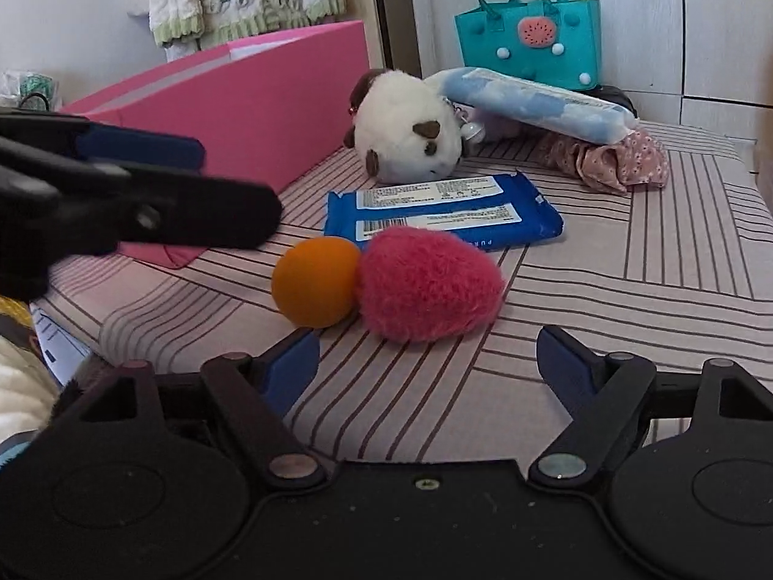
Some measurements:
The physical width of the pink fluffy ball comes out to 6.2 cm.
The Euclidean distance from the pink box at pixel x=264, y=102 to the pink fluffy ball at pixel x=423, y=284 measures 21.7 cm.
